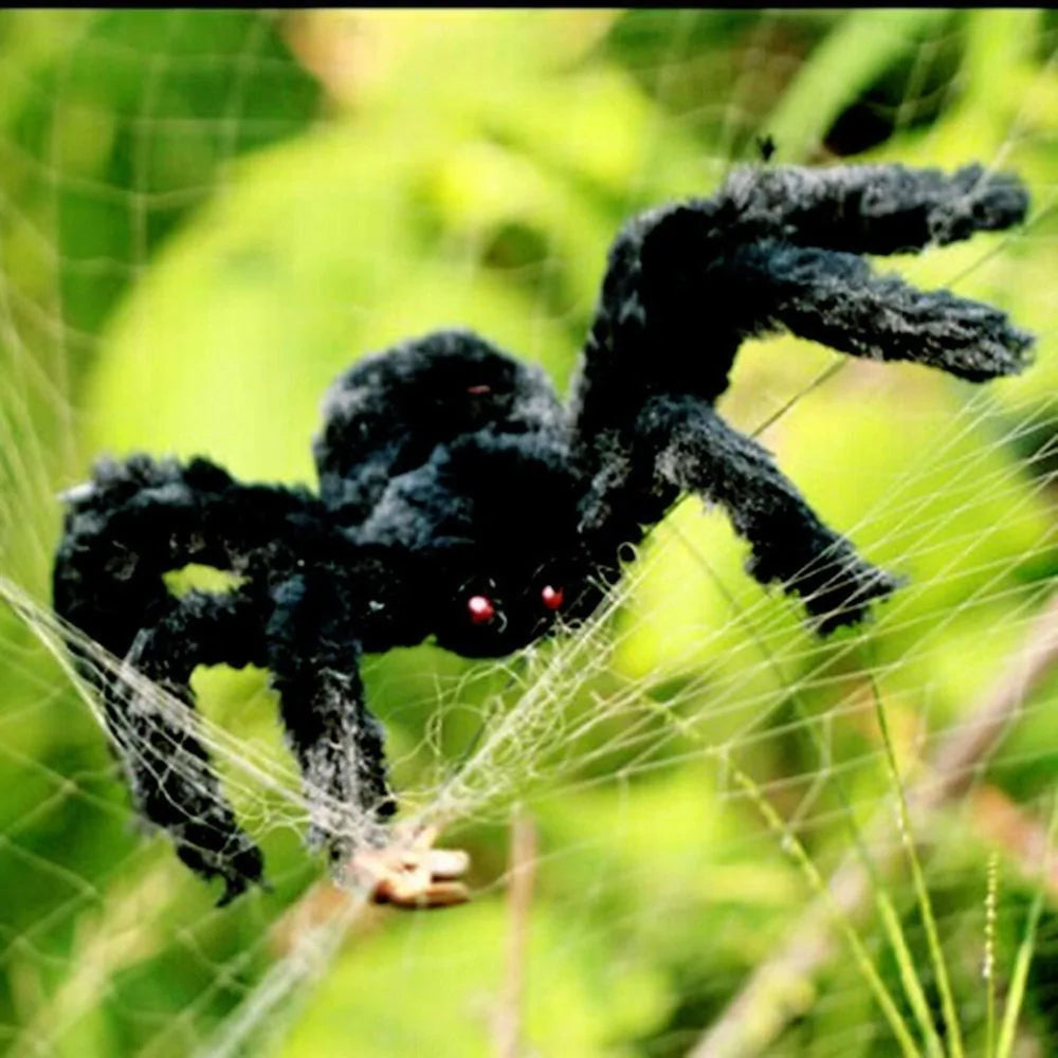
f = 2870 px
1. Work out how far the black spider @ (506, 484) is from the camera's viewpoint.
~74.2 cm.
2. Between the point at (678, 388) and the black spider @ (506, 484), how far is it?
~5.1 cm.
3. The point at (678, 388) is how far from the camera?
~73.8 cm.
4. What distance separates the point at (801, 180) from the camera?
~73.6 cm.
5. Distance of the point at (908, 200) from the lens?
~72.6 cm.
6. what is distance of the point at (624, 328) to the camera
~74.6 cm.
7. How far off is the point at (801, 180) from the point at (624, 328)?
~5.9 cm.
